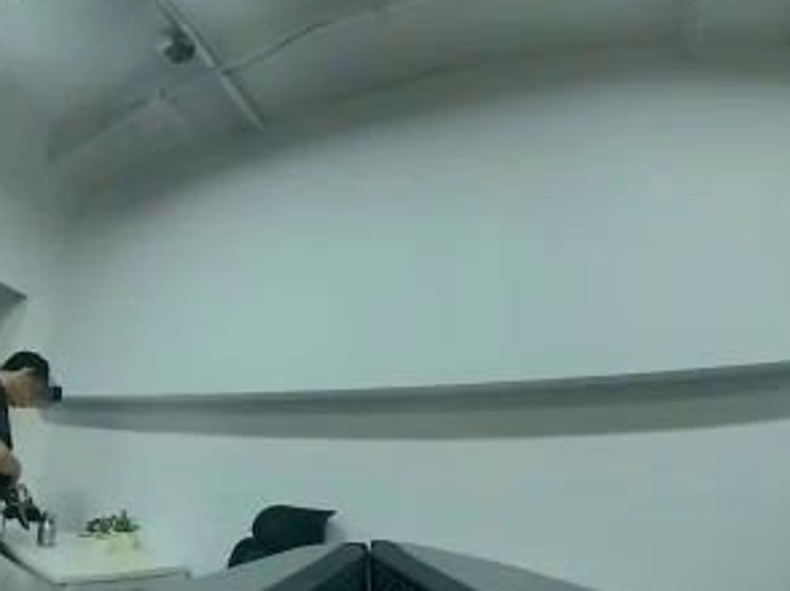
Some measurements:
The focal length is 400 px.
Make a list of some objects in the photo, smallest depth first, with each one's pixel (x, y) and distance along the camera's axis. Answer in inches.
1. black office chair: [286, 527]; 53.0 in
2. green potted plant: [119, 533]; 63.6 in

